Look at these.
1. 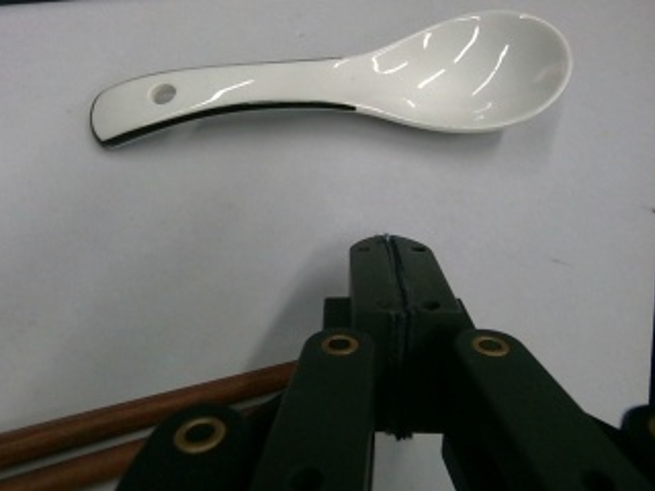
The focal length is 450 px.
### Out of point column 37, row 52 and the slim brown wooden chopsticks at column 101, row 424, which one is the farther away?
point column 37, row 52

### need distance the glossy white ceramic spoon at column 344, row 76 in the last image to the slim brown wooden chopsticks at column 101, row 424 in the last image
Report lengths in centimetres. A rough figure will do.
~10 cm

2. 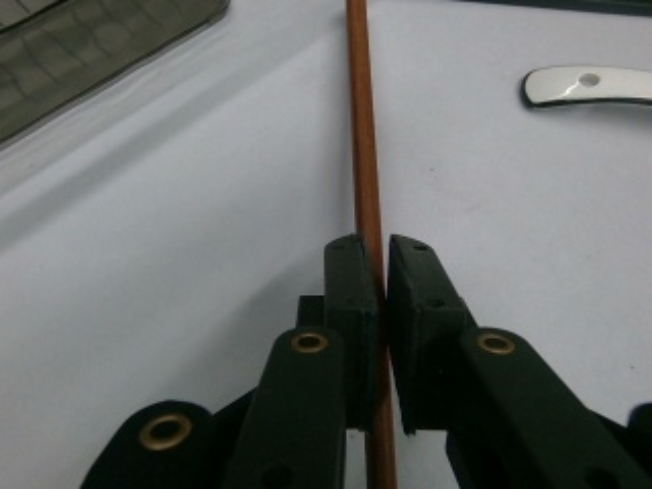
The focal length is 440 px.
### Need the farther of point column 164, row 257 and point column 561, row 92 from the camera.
point column 561, row 92

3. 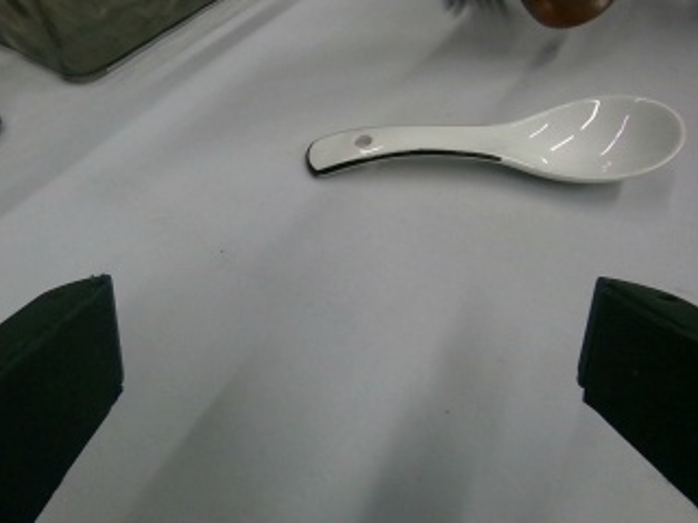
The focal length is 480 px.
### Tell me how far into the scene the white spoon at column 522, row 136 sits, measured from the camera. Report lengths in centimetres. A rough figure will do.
~18 cm

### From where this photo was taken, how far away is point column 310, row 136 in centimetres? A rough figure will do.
~18 cm

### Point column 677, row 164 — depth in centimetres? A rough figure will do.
~21 cm

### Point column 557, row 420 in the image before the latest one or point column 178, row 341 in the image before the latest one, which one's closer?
point column 557, row 420 in the image before the latest one

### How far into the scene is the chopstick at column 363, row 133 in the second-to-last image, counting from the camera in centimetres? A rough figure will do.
~13 cm

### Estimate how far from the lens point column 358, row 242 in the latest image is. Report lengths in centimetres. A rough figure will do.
~16 cm

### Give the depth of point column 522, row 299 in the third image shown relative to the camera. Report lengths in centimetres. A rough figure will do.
~15 cm

